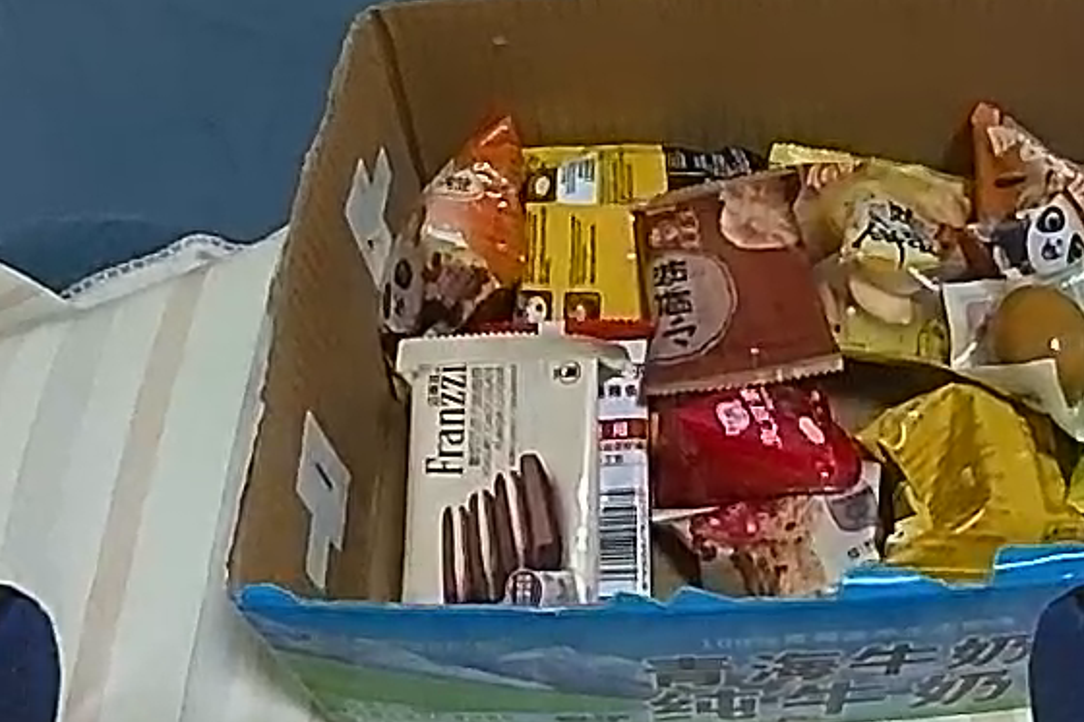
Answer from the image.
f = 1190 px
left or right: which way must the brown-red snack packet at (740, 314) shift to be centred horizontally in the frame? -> left
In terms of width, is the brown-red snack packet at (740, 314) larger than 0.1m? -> no
